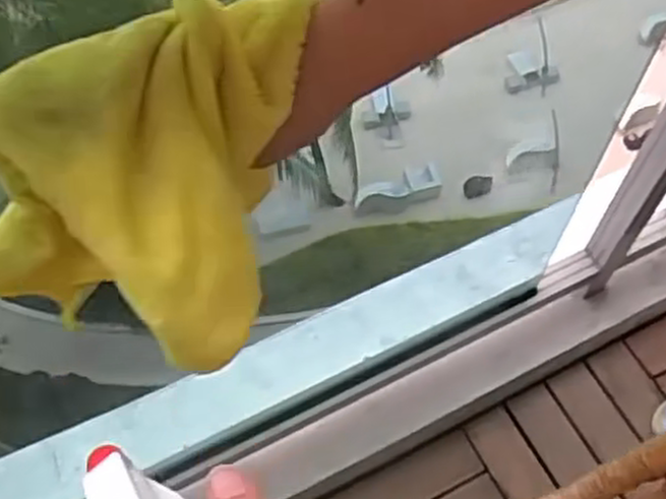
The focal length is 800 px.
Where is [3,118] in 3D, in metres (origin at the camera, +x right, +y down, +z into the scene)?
(-0.140, -0.056, 0.337)

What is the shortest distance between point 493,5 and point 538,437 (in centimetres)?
98.5

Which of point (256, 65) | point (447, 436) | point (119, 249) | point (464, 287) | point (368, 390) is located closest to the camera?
point (119, 249)

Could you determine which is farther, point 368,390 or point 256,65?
point 368,390

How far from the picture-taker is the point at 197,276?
347 millimetres

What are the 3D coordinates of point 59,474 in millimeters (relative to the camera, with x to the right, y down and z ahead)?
(-399, 328, 1167)

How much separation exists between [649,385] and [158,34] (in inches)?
43.90

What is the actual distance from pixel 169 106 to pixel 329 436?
79.7cm

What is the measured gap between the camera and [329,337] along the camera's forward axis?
4.333 ft

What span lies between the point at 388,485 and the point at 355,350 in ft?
0.771

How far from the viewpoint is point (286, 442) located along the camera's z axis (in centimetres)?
105.4

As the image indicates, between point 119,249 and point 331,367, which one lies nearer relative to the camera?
point 119,249

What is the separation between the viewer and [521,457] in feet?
3.973

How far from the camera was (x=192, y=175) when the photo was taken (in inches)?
13.92

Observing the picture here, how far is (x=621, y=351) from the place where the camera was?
128.2cm

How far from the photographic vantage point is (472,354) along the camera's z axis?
115.4 cm

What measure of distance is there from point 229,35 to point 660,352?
43.92 inches

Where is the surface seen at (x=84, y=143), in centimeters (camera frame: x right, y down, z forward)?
(-10.6, -4.5, 33.8)

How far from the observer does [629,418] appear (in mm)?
1264

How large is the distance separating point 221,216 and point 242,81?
0.070 meters

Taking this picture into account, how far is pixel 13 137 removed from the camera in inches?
13.16

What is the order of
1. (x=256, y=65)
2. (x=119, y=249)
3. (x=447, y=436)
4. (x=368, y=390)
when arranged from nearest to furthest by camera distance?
(x=119, y=249), (x=256, y=65), (x=368, y=390), (x=447, y=436)
